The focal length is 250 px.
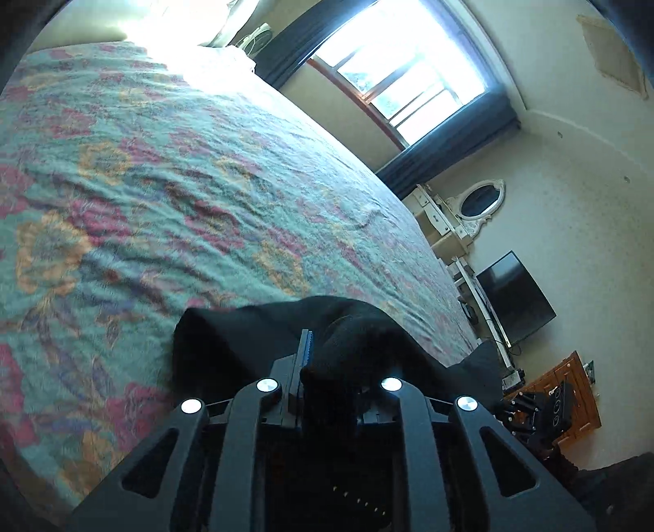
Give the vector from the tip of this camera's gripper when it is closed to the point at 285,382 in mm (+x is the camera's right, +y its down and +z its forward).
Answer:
(-15, 5, -44)

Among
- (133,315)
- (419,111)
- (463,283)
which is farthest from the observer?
(419,111)

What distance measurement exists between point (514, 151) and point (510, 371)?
3058 mm

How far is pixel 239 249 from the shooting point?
0.835 feet

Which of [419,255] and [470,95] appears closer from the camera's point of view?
[419,255]

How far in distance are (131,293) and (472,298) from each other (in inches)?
104.43

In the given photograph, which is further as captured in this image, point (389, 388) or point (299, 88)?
point (299, 88)

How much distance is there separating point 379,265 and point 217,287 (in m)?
0.404

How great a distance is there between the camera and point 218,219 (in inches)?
10.08

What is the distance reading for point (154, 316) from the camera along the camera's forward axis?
144 millimetres

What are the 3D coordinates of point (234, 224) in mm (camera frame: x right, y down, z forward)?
(-107, -59, 271)

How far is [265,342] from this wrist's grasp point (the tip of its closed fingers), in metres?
0.068

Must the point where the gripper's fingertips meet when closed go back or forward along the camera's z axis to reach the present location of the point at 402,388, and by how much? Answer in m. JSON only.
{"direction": "back", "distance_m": 0.053}

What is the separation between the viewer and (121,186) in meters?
0.164

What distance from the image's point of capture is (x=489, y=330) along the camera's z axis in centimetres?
186.6

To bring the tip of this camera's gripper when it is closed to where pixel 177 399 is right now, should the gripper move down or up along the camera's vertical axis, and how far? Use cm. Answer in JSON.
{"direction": "down", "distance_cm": 4.4}

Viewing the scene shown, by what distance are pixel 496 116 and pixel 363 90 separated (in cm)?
204.5

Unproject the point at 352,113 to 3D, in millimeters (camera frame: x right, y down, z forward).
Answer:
(331, -2107, 2771)

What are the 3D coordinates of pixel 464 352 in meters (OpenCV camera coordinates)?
(0.476, 0.268, 0.742)

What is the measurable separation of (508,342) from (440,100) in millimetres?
3272

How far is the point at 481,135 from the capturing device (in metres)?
2.762

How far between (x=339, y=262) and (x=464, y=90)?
3.957 m

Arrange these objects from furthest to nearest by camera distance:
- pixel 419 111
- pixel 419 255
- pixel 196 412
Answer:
pixel 419 111 → pixel 419 255 → pixel 196 412

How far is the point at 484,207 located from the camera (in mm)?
2739

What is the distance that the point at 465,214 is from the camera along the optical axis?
293.3 centimetres

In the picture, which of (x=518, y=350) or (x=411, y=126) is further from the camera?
(x=411, y=126)

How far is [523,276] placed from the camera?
1.822 metres
